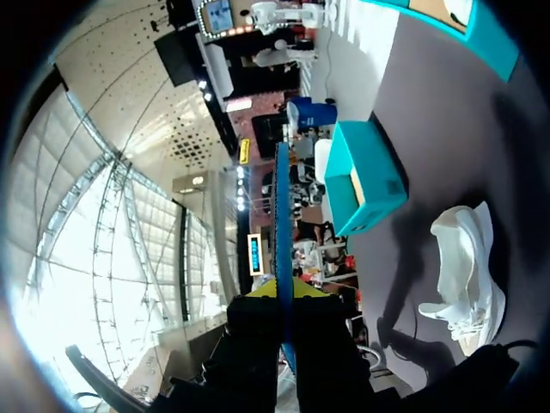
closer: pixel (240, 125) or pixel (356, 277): pixel (356, 277)
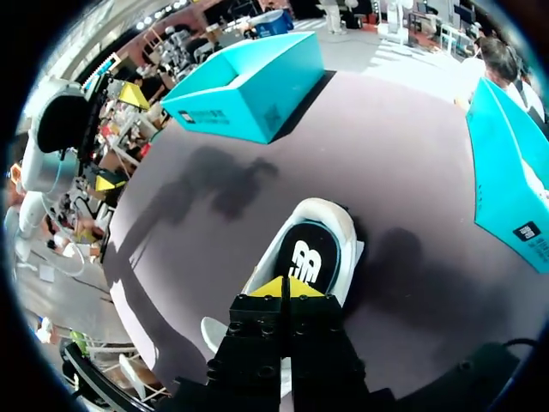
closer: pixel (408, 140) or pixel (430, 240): pixel (430, 240)
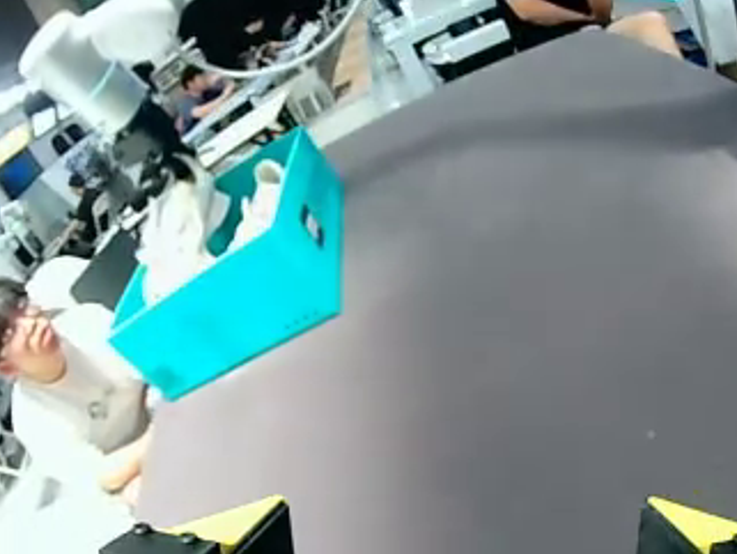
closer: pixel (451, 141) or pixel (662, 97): pixel (662, 97)
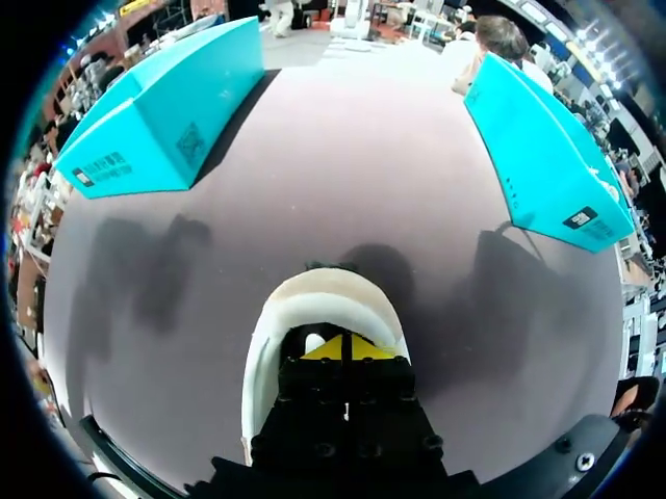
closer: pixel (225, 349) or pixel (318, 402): pixel (318, 402)
